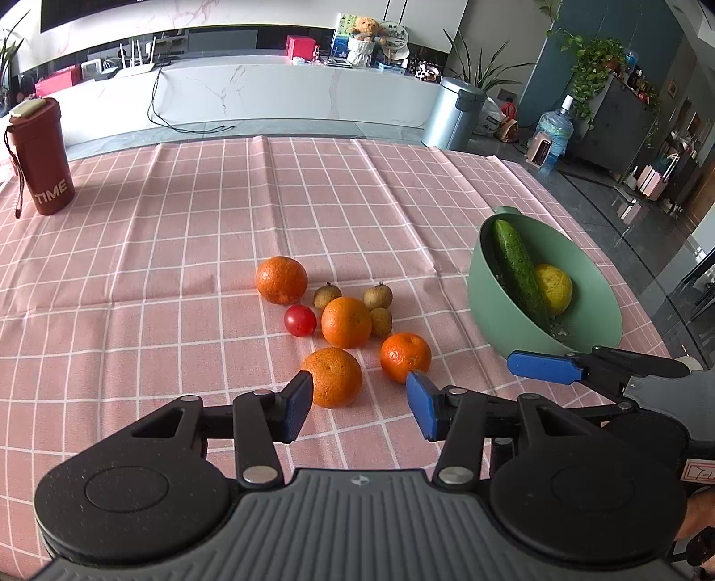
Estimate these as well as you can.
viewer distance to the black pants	not visible
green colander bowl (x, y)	(595,329)
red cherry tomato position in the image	(300,320)
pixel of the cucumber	(519,268)
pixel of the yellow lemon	(554,288)
